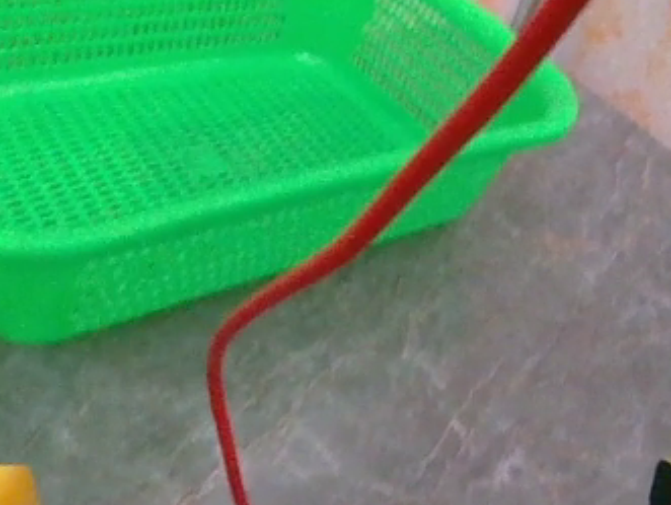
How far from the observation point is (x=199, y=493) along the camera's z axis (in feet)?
1.074

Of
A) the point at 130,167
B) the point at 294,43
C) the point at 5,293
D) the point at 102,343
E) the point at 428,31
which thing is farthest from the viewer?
the point at 294,43

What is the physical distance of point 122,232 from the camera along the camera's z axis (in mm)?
284

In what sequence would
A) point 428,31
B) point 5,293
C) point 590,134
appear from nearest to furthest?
1. point 5,293
2. point 428,31
3. point 590,134

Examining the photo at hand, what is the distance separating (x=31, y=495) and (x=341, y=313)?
12.99 inches

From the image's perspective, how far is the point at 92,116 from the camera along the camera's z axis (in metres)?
0.482

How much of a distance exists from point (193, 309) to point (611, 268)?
271mm

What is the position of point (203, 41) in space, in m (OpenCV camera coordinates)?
(-0.092, -0.147, 0.547)

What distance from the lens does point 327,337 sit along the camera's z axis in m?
0.406

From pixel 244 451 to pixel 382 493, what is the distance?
0.203 feet

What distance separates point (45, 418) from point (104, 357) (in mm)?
39

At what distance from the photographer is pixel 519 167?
0.570 metres

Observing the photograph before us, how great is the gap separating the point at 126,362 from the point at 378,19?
1.058ft

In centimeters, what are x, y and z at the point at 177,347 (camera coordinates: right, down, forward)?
(-7.4, 4.4, 37.7)

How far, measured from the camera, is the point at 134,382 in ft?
1.175

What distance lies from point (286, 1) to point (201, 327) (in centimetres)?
28.4

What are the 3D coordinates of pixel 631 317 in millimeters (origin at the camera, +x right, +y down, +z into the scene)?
(177, 38, 479)

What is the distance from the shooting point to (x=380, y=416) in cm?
37.8

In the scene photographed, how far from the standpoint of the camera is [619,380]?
0.436m

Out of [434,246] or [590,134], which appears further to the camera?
[590,134]

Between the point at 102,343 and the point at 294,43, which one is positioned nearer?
the point at 102,343

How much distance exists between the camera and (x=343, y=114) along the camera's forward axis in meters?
0.553

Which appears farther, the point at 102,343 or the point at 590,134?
the point at 590,134
